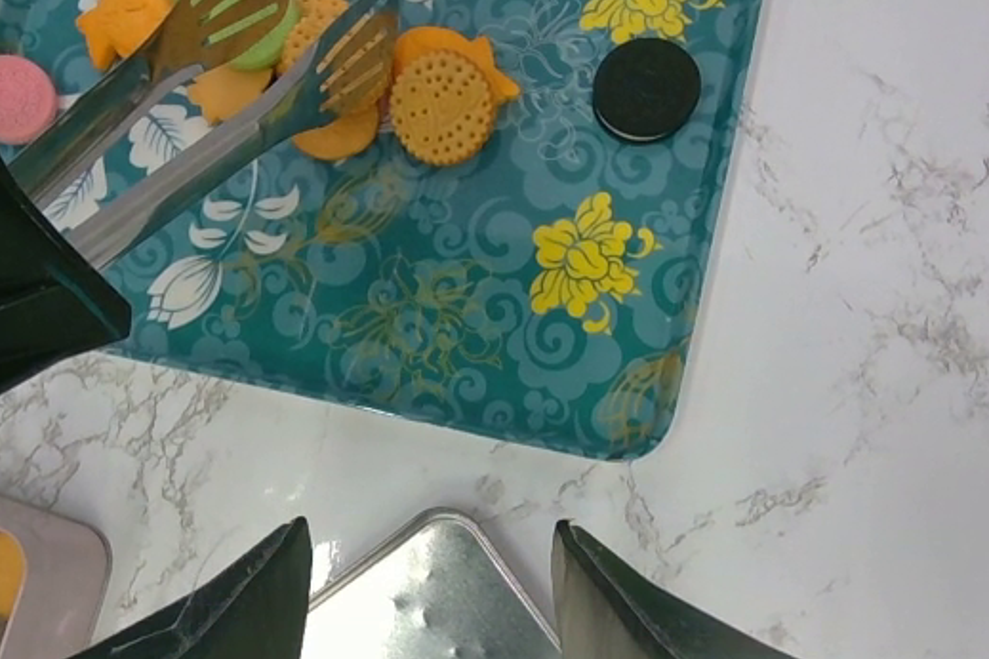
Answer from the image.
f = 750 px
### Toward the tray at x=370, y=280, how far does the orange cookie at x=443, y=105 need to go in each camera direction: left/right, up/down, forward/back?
1.3 inches to the left, 2.9 inches down and 0.7 inches forward.

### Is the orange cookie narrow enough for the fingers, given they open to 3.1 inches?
Yes.

